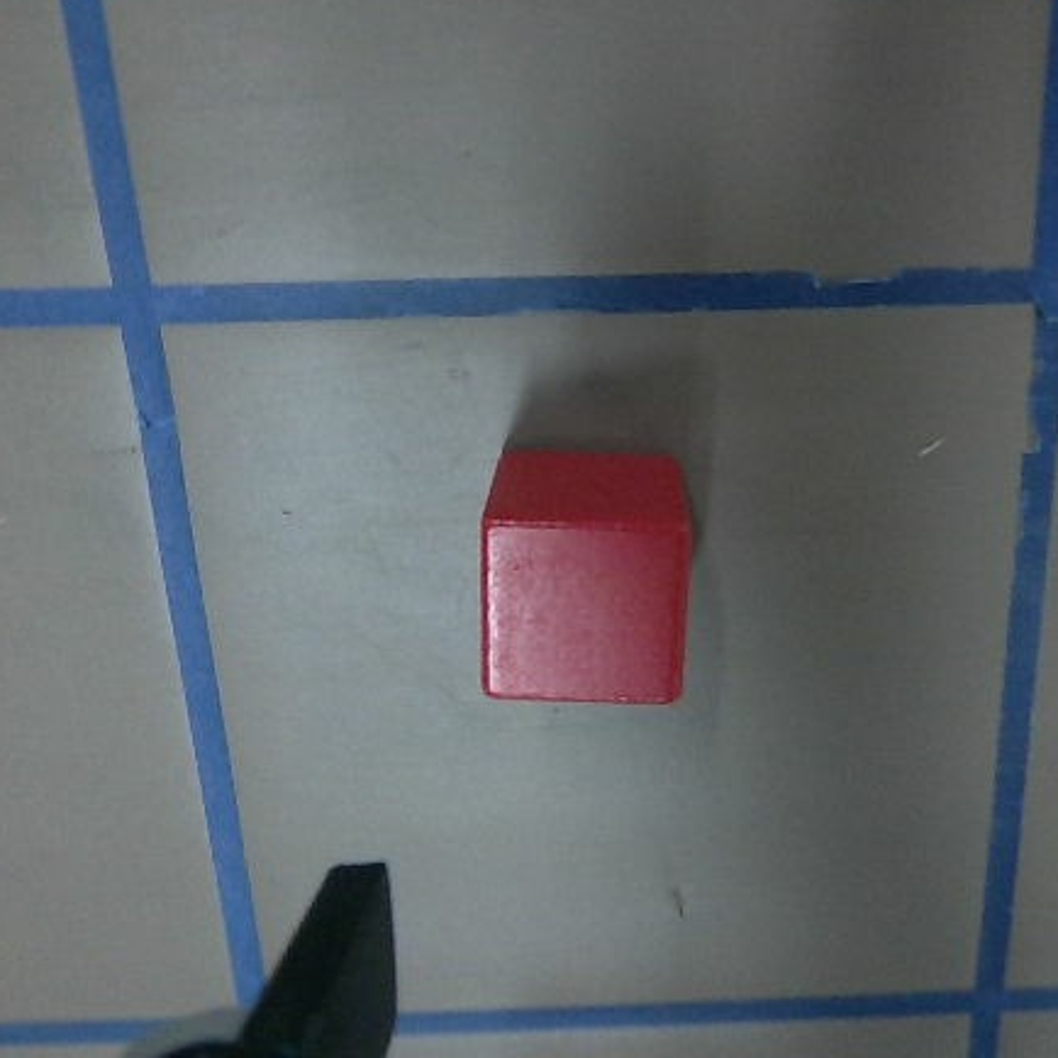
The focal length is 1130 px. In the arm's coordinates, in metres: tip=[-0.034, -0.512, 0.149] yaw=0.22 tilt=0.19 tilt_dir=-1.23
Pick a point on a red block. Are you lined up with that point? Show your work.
Red block: at (588, 532)
Spot straight below the gripper: (683, 583)
Offset right in the picture ≈ -0.022 m
Offset up in the picture ≈ 0.013 m
Picture right, in the arm's axes = (cos(yaw), sin(yaw)) = (cos(0.22), sin(0.22)) = (0.976, 0.218)
Picture up, in the arm's axes = (-sin(yaw), cos(yaw)) = (-0.218, 0.976)
Move = offset right × picture right + offset up × picture up = -0.022 × (0.976, 0.218) + 0.013 × (-0.218, 0.976) = (-0.024, 0.008) m
Target = tip + move = (-0.034, -0.512) + (-0.024, 0.008) = (-0.058, -0.504) m
Length of the move = √((-0.024)² + 0.008²) = 0.025 m
Lined up (within 0.02 m)? 0.025 ≥ 0.02, so no
